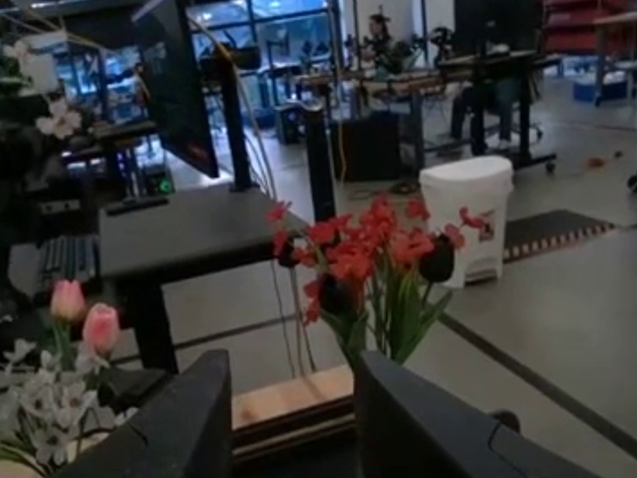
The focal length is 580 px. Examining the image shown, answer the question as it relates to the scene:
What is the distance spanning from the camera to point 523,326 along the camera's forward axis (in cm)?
276.7

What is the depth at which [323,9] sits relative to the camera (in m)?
5.72

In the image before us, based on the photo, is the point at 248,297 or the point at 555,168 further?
the point at 555,168

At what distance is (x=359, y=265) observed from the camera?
576 millimetres

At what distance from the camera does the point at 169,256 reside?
1.19m

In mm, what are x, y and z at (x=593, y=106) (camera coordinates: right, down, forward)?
(2581, -1242, 6030)

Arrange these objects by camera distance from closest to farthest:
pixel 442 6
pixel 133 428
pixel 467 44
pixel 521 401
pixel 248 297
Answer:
pixel 133 428 < pixel 521 401 < pixel 248 297 < pixel 467 44 < pixel 442 6

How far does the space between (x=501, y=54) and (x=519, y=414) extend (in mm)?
3373

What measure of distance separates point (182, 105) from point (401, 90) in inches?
162.60

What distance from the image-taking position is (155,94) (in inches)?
56.11

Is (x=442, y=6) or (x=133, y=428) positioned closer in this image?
(x=133, y=428)

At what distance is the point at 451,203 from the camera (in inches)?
119.03

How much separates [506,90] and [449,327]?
2.94 metres

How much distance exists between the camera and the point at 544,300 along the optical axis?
2980mm

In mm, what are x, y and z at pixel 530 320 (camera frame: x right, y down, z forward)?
(960, 381, 2817)

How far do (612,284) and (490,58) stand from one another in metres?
2.35

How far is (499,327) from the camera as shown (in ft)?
9.07

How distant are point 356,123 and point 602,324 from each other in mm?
2937

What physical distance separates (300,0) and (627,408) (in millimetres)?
4685

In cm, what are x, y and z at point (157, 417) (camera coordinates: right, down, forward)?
(-2.1, 2.3, 7.4)

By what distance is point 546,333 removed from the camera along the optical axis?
2682 mm

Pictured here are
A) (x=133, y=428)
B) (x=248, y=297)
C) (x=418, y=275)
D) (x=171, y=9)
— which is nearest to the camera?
(x=133, y=428)

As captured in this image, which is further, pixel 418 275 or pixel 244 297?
pixel 244 297
